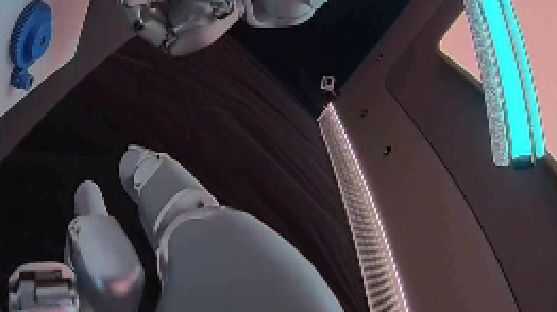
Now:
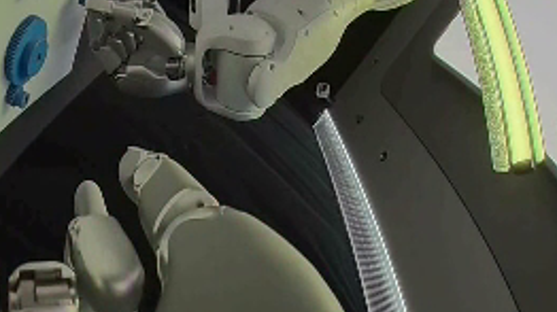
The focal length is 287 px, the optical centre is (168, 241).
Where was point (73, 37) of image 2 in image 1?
[77, 22]
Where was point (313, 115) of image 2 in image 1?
[317, 108]
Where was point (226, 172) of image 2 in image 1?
[228, 162]
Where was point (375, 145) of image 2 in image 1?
[378, 140]
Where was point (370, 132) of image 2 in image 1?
[374, 127]
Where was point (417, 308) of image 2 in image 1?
[417, 304]
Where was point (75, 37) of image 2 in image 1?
[79, 21]
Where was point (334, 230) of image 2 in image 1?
[336, 223]
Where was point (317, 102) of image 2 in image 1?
[322, 96]
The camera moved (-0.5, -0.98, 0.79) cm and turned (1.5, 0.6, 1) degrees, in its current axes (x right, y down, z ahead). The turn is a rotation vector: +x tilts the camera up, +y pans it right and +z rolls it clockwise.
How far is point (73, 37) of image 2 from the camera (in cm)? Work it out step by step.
Match in image 1: (77, 22)
Lens distortion: too large to triangulate
Depth ~ 34.7 cm
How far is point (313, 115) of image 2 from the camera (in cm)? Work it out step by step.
Match in image 1: (317, 108)
Lens distortion: too large to triangulate
Depth ~ 261.7 cm
